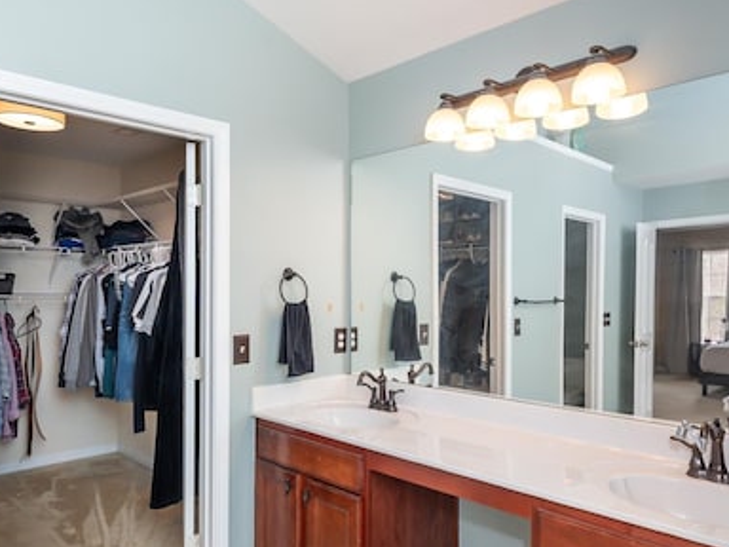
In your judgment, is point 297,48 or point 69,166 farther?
point 69,166

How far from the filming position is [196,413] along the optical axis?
236 centimetres

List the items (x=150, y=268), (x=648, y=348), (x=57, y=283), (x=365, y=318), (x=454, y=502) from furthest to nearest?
(x=57, y=283), (x=150, y=268), (x=365, y=318), (x=454, y=502), (x=648, y=348)

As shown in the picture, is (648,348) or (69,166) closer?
(648,348)

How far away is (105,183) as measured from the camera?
4536mm

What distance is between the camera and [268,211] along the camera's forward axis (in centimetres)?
240

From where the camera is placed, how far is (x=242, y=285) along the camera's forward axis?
7.60ft

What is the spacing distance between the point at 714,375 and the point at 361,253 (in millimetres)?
1549

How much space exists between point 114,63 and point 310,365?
1413 mm

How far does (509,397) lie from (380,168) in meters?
1.21

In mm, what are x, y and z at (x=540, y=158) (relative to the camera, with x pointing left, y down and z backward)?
(-694, -452, -2167)

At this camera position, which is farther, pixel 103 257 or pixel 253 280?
pixel 103 257

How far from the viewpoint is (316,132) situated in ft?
8.52

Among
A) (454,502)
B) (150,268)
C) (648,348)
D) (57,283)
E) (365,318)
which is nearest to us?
(648,348)

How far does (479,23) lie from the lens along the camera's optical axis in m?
2.16

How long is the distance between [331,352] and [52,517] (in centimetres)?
215

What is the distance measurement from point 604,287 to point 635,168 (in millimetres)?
435

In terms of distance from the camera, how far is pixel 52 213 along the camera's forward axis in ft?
13.9

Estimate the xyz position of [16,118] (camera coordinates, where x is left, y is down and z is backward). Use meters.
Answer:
(1.72, -0.76, -2.73)

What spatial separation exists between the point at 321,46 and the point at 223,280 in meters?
1.16

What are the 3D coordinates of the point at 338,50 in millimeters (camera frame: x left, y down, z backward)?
(114, -1014, -2508)

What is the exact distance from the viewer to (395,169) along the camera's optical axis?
8.51ft

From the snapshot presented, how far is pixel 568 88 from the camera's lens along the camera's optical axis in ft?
6.57
